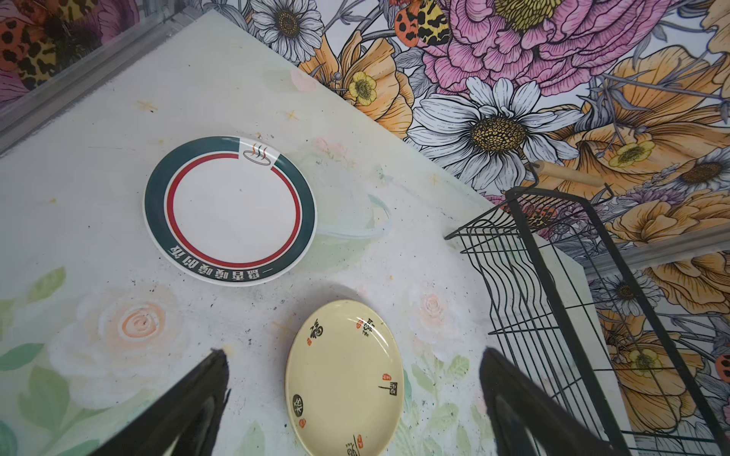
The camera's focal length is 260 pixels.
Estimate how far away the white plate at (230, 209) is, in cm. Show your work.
Real span ≈ 17.6 cm
Edge pixels: (218, 284), (241, 138)
Apparent span = √((241 − 218)² + (284 − 138)²) = 148 px
Distance = focal length × real span / apparent span = 260 × 17.6 / 148 = 30.9 cm
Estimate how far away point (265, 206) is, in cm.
32.4
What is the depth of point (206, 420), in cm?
8.0
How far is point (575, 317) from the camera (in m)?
0.627
